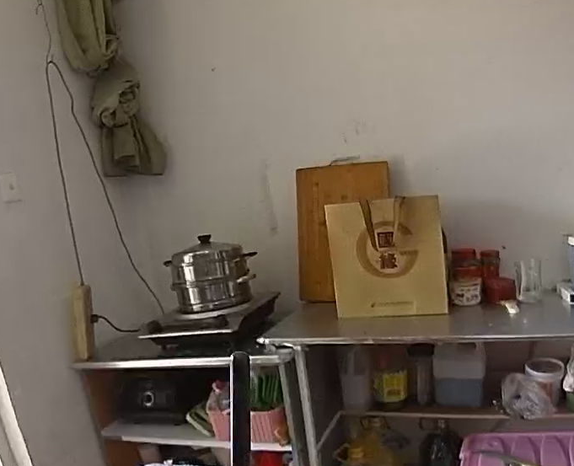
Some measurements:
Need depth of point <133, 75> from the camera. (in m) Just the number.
1.85
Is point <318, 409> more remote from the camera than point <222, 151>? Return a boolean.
False
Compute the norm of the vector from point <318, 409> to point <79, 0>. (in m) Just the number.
1.58
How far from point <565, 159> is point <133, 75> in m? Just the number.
1.50
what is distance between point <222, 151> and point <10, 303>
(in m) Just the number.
0.89
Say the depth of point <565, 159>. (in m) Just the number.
1.44
